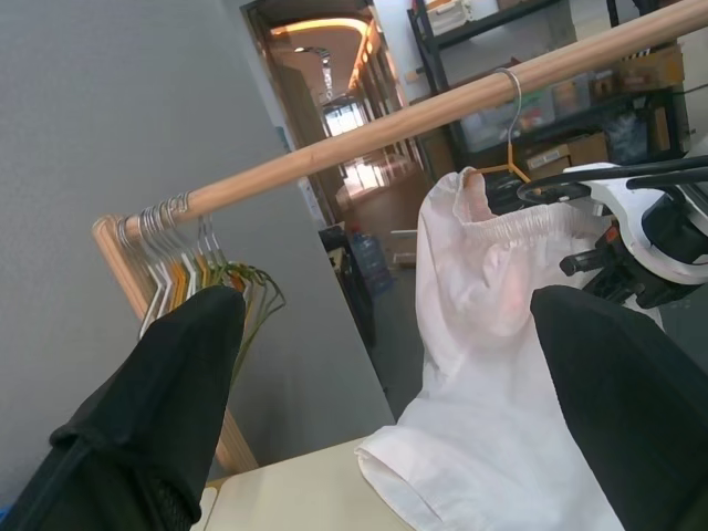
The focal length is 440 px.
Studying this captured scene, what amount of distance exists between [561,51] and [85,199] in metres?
0.571

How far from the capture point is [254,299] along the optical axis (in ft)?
1.936

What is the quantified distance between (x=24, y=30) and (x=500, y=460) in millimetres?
779

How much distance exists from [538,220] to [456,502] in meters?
0.249

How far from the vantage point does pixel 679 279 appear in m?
0.281

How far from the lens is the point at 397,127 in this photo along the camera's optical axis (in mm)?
386

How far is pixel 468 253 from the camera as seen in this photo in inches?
16.95

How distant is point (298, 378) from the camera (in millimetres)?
829

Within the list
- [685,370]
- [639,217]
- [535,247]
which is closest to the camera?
[685,370]

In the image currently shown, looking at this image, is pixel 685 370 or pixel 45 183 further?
pixel 45 183

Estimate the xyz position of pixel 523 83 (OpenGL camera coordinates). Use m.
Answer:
(0.142, 0.154, -0.360)

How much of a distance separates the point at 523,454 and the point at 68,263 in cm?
57.1

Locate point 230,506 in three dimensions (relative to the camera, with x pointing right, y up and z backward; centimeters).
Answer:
(-13.2, -25.9, -47.6)

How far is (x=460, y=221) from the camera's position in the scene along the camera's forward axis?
0.419 meters

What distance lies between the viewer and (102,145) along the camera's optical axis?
61.9cm

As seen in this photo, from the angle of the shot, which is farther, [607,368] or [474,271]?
[474,271]

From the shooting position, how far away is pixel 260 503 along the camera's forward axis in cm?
46.1
